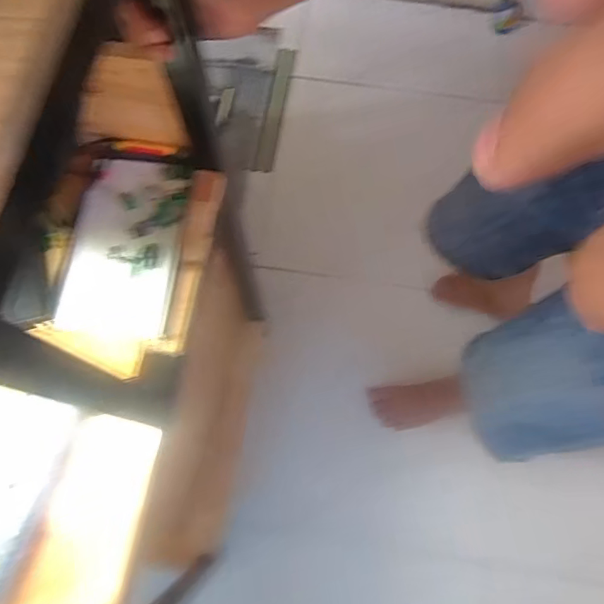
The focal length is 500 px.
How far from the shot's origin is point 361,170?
1227 millimetres

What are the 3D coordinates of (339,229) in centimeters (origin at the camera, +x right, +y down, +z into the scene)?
(9.0, -17.6, 119.6)

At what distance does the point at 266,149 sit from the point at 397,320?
0.52 metres

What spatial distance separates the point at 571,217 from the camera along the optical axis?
1.740 ft

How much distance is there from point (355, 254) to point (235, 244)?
28.2 cm

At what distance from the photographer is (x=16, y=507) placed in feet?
1.27

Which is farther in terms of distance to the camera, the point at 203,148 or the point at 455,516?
the point at 203,148

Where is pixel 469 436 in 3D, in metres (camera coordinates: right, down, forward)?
(0.342, 0.274, 1.014)

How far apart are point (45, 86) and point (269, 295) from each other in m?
0.93

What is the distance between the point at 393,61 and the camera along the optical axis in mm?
1275

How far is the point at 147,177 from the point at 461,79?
3.389 feet

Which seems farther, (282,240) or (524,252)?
(282,240)

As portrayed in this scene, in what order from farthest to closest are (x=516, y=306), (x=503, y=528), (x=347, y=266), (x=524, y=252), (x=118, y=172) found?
(x=347, y=266) > (x=503, y=528) > (x=516, y=306) > (x=524, y=252) > (x=118, y=172)

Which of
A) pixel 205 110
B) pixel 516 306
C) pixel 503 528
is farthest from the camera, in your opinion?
pixel 205 110

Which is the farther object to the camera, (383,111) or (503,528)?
(383,111)

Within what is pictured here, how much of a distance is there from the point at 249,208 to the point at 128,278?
75.0 cm

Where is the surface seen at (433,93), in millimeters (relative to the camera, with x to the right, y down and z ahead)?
(333, -527, 1255)

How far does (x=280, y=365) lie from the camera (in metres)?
1.06

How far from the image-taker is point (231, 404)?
3.095 feet

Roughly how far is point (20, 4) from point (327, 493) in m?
0.96

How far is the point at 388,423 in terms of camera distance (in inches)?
40.65

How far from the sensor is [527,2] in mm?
1211

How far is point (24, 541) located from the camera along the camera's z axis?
38.0cm
